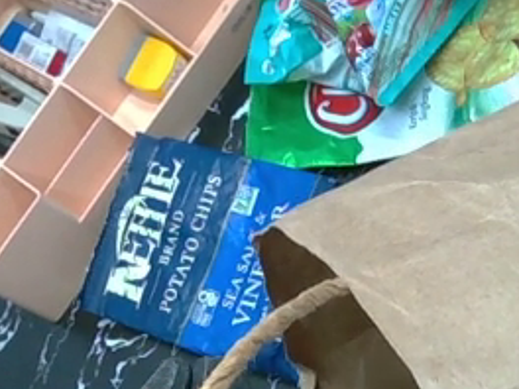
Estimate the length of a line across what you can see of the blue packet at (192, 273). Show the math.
True size ≈ 14.4 cm
Edges: (167, 341), (237, 155)
Apparent size = √((237 − 167)² + (341 − 155)²) = 199 px
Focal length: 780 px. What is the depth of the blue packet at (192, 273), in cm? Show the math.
Depth = focal length × true size ÷ apparent size = 780 × 14.4 ÷ 199 = 56.4 cm
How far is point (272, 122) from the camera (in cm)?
58.1
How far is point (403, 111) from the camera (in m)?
0.534
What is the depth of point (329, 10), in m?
0.513
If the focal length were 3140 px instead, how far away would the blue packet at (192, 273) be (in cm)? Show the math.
Depth = focal length × true size ÷ apparent size = 3140 × 14.4 ÷ 199 = 227.2 cm
